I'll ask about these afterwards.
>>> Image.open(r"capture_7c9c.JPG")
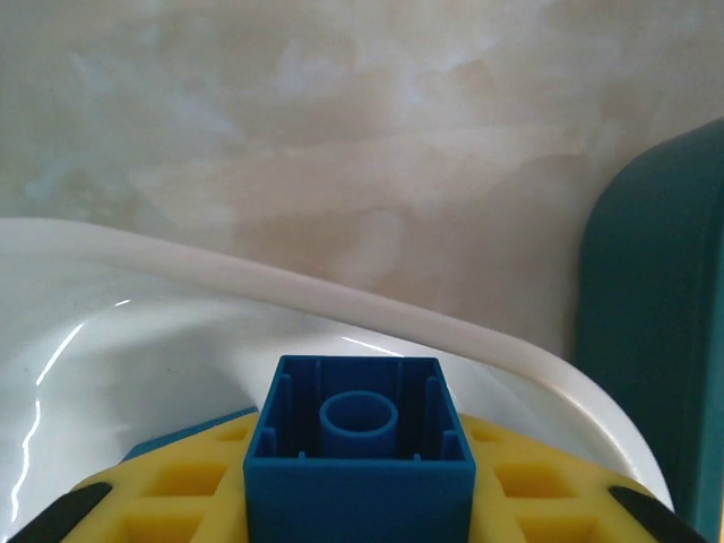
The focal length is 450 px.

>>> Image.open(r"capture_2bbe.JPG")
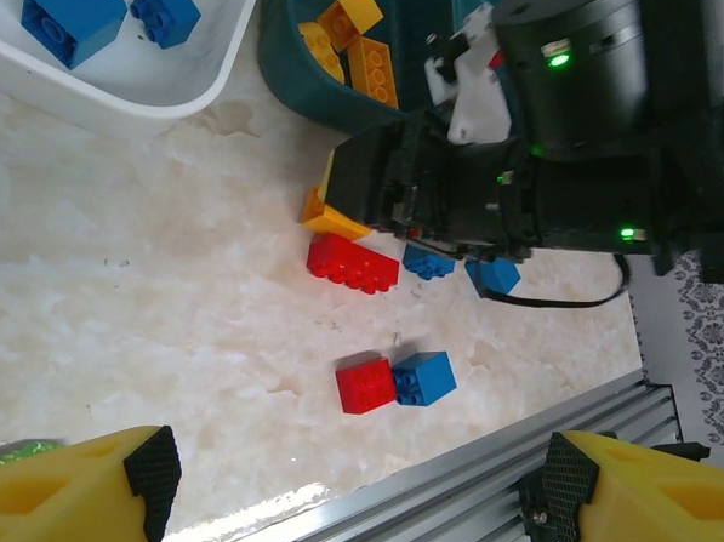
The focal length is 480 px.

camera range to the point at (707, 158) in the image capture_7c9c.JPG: 9.1 centimeters.
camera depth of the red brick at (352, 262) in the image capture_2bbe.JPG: 34.3 centimeters.
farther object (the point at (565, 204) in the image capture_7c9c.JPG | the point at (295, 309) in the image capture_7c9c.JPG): The point at (565, 204) in the image capture_7c9c.JPG.
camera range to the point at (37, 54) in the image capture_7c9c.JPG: 12.6 centimeters.
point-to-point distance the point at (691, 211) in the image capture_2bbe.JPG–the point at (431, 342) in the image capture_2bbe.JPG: 26.5 centimeters.
